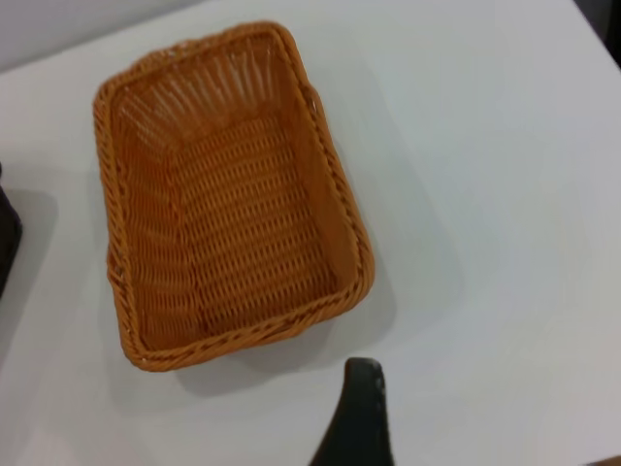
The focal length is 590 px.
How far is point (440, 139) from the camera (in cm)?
54.7
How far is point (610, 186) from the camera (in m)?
0.492
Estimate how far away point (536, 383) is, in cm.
43.8
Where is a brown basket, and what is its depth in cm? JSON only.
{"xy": [238, 248], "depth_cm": 53.5}
